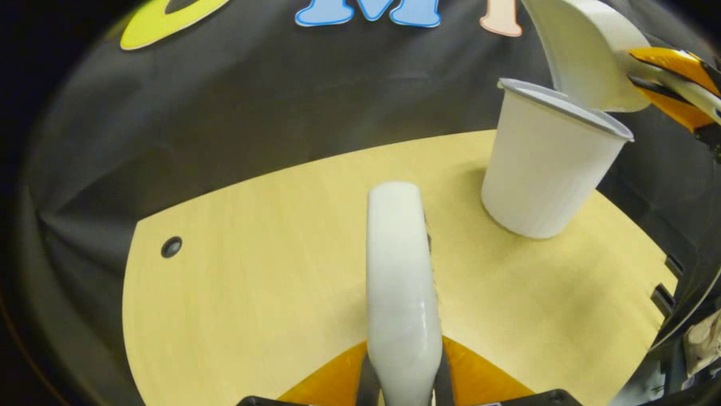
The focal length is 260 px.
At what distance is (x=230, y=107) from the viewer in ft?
1.426

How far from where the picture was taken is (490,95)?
61.7 cm

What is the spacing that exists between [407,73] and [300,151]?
320mm

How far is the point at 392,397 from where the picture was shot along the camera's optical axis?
84 mm

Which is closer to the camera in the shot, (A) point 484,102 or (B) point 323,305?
(B) point 323,305

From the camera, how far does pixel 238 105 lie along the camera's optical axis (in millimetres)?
440

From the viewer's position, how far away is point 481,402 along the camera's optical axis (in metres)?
0.057

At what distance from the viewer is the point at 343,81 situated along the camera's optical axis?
0.489 metres

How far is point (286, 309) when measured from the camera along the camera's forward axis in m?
0.316

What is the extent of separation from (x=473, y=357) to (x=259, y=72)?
1.846 feet

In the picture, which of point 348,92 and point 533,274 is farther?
point 348,92

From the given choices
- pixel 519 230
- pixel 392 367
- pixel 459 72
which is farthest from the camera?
pixel 459 72

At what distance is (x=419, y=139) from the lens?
652 mm

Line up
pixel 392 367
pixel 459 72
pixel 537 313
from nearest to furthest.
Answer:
1. pixel 392 367
2. pixel 537 313
3. pixel 459 72

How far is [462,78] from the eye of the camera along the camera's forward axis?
56.1 centimetres

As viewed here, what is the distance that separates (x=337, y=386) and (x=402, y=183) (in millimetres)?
143

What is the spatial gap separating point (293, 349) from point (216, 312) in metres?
0.142

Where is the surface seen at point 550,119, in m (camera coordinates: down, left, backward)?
(-0.135, -0.242, -0.247)

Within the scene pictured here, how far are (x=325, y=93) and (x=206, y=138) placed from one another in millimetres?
274

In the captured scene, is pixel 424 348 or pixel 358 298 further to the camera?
pixel 358 298

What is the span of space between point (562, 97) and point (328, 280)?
0.610 metres

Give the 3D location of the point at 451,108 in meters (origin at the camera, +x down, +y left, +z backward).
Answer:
(-0.298, -0.235, -0.616)

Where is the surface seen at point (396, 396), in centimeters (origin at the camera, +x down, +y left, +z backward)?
(10.0, -1.2, -8.4)
